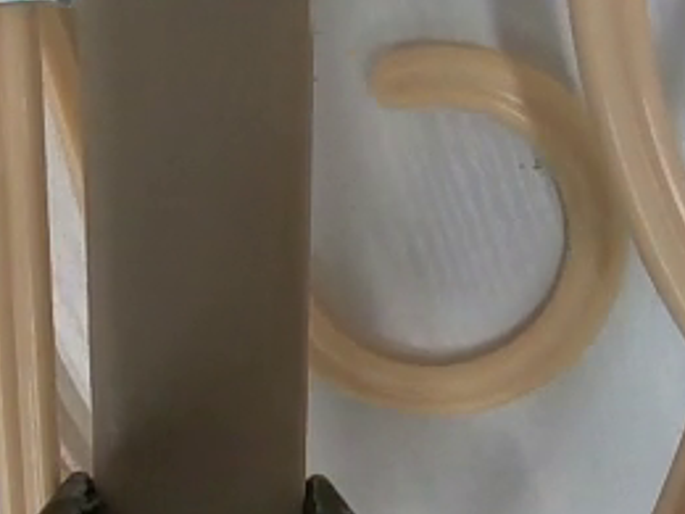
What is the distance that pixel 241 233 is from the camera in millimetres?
122

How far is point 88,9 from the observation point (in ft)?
0.388

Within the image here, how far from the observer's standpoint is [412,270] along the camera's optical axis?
18.7cm

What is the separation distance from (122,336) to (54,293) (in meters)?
0.081

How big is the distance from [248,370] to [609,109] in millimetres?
79

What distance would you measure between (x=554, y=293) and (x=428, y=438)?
0.119 ft

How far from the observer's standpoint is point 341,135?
0.181m

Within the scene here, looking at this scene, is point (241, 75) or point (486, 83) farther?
point (486, 83)

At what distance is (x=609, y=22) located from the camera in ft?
0.547

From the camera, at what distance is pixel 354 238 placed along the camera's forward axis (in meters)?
0.186

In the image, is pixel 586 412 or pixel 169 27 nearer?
pixel 169 27

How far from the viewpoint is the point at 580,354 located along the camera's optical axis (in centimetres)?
18.7

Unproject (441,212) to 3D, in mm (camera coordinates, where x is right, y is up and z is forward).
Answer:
(17, 7, 183)

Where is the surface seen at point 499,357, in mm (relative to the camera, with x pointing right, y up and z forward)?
(28, -18, 190)

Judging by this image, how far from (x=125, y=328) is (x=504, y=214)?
0.081 metres

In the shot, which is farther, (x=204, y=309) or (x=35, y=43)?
(x=35, y=43)

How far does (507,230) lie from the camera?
0.600 feet

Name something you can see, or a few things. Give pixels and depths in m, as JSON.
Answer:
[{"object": "brown-grey clamp bar", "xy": [196, 188], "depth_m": 0.121}]
